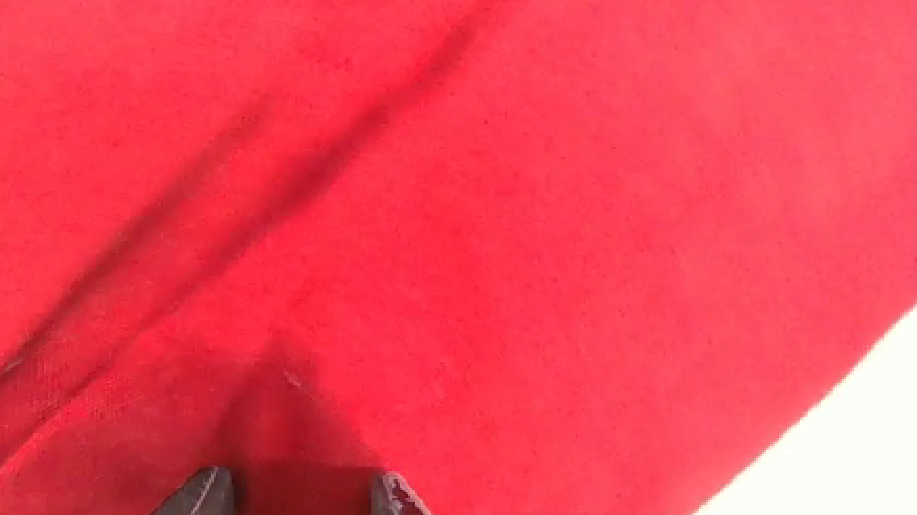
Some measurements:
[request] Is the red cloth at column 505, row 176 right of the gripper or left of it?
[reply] Right
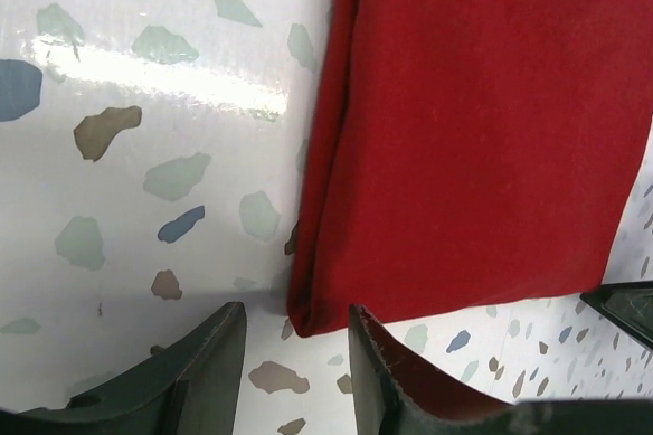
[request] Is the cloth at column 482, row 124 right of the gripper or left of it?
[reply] Right
